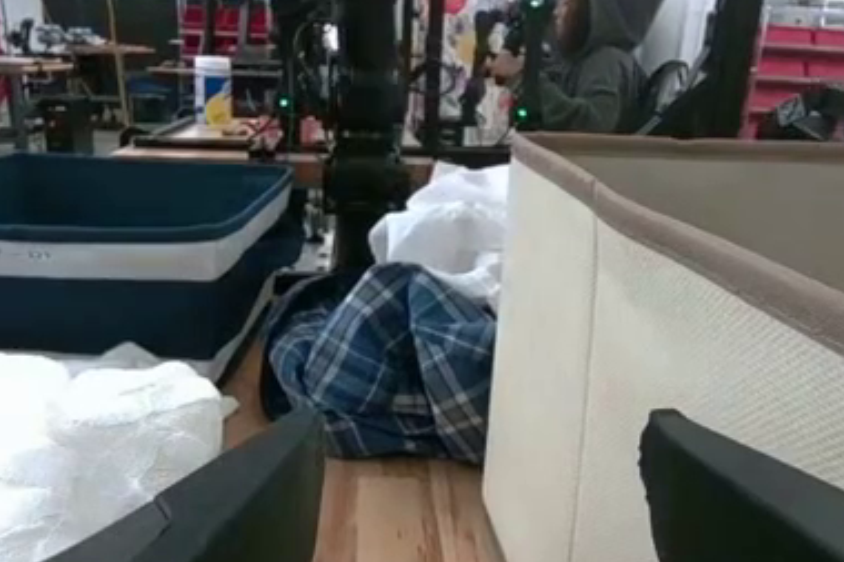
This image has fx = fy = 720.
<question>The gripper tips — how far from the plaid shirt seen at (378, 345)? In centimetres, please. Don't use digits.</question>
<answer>thirty-one centimetres</answer>
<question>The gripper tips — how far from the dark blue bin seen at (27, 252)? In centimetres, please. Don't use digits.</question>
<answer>forty-three centimetres</answer>
